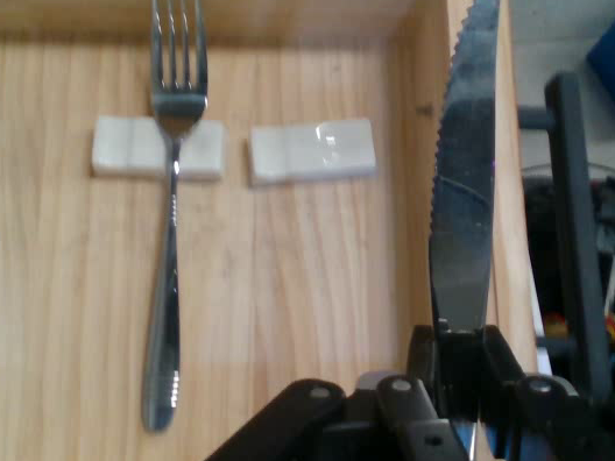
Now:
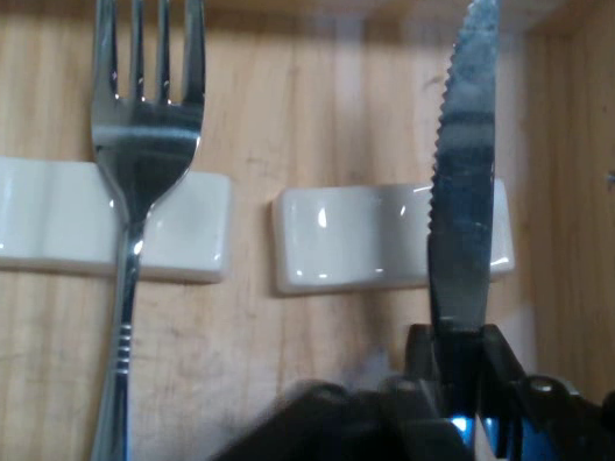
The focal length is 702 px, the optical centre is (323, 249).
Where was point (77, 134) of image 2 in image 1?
[142, 105]
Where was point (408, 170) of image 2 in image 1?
[322, 117]
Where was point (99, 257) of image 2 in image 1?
[157, 165]
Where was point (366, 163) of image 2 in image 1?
[299, 115]
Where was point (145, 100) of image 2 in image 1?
[177, 84]
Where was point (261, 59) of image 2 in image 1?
[239, 62]
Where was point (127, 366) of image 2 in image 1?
[174, 222]
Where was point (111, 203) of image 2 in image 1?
[162, 138]
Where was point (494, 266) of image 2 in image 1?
[365, 163]
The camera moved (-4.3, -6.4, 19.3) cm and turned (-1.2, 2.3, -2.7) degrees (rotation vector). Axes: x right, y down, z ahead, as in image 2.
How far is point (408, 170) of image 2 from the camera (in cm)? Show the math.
In image 1: (322, 117)
Lens distortion: small
With the camera's turn undone = (322, 117) rotated by (1.2, -2.3, 2.7) degrees = (300, 101)
Shift in x = 300 − 408 = -108 px
Pixels from centre = 300 − 323 = -23 px
Depth = (focal length × move right − pixels from centre × move ahead) ÷ shift = (702 × (-4.3) − (-23) × 19.3) ÷ (-108) = (-3018.6 − (-443.9)) ÷ (-108) = -2574.7 ÷ (-108) = 23.8 cm
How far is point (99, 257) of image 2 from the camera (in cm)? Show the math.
In image 1: (157, 165)
Lens distortion: small
With the camera's turn undone = (157, 165) rotated by (1.2, -2.3, 2.7) degrees = (131, 141)
Shift in y = 141 − 257 = -116 px
Pixels from centre = 141 − 249 = -108 px
Depth = (focal length × move down − pixels from centre × move ahead) ÷ shift = (702 × (-6.4) − (-108) × 19.3) ÷ (-116) = (-4492.8 − (-2084.4)) ÷ (-116) = -2408.4 ÷ (-116) = 20.8 cm
